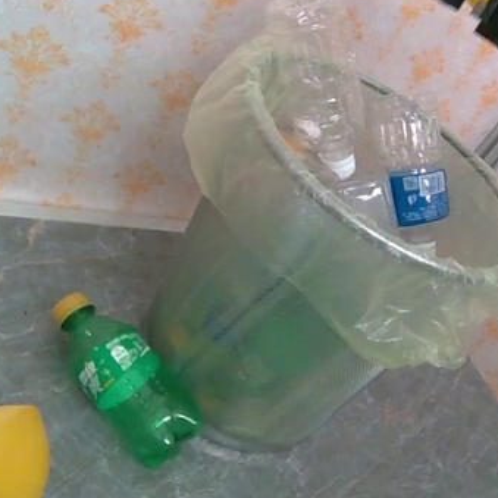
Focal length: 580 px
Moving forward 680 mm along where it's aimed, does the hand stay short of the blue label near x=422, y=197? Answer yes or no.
No.
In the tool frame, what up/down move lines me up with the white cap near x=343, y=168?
Down: 113 mm.
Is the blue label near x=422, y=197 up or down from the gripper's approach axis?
Down.
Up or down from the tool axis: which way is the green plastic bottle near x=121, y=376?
Down.
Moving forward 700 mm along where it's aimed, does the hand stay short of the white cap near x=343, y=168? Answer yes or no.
No.
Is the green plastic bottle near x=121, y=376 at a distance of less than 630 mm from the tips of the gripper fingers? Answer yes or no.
Yes.
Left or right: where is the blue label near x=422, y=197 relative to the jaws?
Right.
